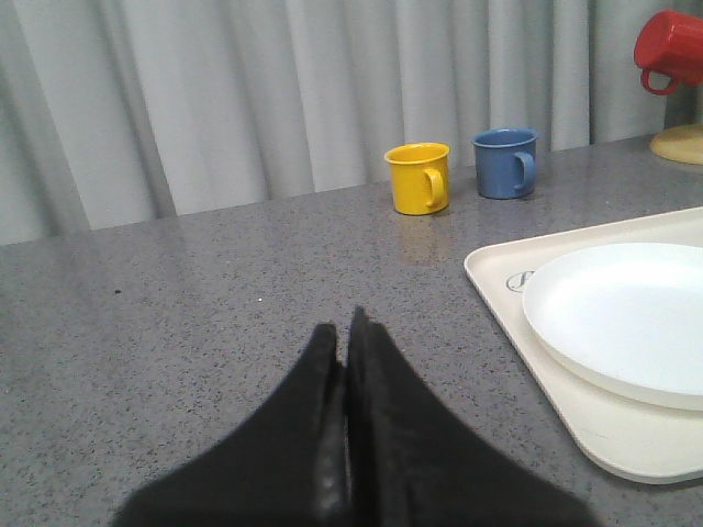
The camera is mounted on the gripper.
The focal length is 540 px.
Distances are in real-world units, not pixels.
The direct distance between point (683, 292) and point (587, 464) works out to 19 centimeters.
As the crow flies, point (283, 78) to point (450, 42) is 23 centimeters.
The estimated distance from point (319, 159) to point (620, 317) is 47 centimeters.
Measured from the camera, the farther of point (587, 464) and point (450, 42) is point (450, 42).
The z-distance from the camera to point (620, 317) is 40 centimeters.
The camera is separated from point (283, 78) by 72 centimeters.
Relative to the camera, point (319, 159) sits at a depth of 76 centimeters.
The scene depth at point (683, 292) is 41 centimeters.
